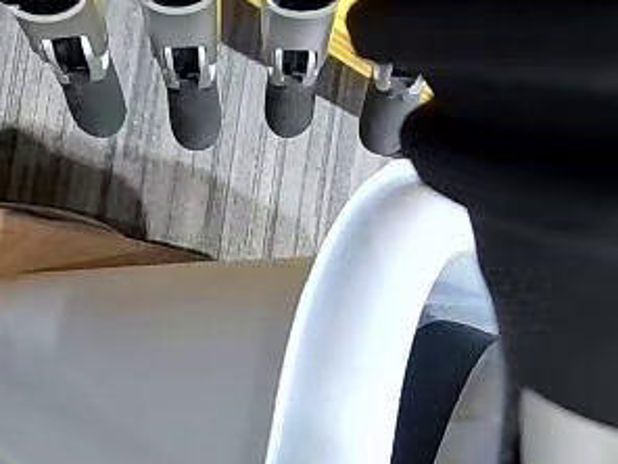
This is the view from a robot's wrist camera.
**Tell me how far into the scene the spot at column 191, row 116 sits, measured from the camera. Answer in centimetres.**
16.9 cm

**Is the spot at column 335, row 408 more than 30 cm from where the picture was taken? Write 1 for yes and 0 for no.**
0

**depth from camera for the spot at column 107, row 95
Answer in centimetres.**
16.0 cm

